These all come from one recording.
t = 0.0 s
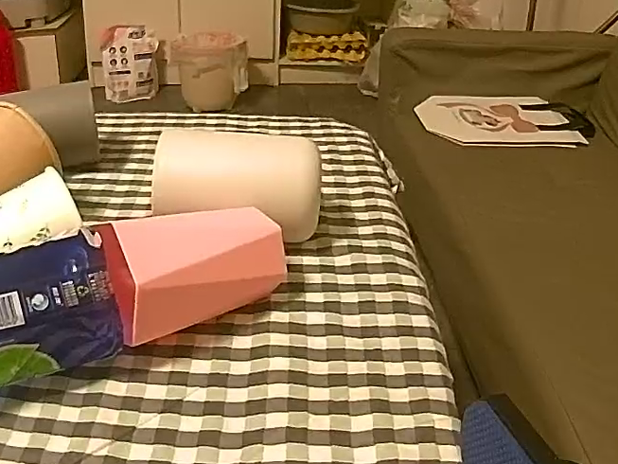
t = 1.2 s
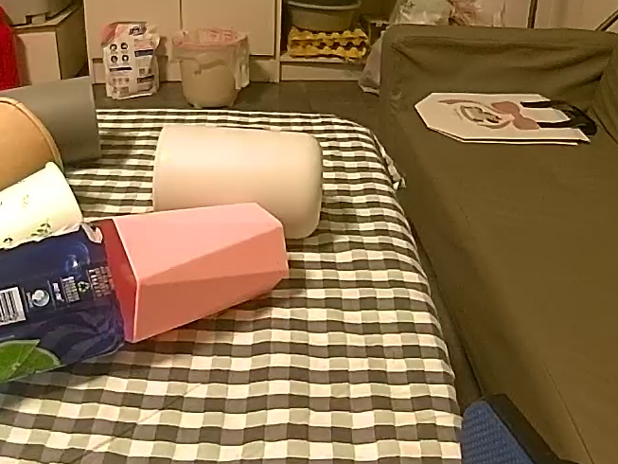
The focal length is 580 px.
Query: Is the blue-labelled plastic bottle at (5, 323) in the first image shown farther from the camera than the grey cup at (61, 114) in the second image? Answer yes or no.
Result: no
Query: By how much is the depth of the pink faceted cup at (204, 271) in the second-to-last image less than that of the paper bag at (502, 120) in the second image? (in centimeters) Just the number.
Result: 74.1
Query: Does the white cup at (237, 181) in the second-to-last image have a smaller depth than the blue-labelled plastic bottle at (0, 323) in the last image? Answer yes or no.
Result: no
